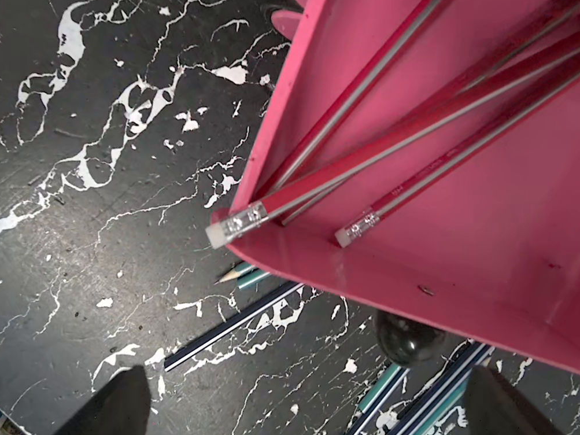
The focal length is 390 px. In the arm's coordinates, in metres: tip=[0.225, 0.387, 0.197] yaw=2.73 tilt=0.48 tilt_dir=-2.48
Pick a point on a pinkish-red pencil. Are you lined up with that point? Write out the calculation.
Pinkish-red pencil: at (562, 77)
Where the gripper would land: (249, 232)
Gap right in the image ≈ 0.119 m
Gap up in the image ≈ 0.083 m
Image right, in the arm's axes = (cos(yaw), sin(yaw)) = (cos(2.73), sin(2.73)) = (-0.916, 0.400)
Image up, in the arm's axes = (-sin(yaw), cos(yaw)) = (-0.400, -0.916)
Move = gap right × image right + gap up × image up = 0.119 × (-0.916, 0.400) + 0.083 × (-0.400, -0.916) = (-0.142, -0.028) m
Target = tip + move = (0.225, 0.387) + (-0.142, -0.028) = (0.083, 0.359) m
Distance to move = √((-0.142)² + (-0.028)²) = 0.145 m
Lined up (within 0.02 m)? 0.145 ≥ 0.02, so no
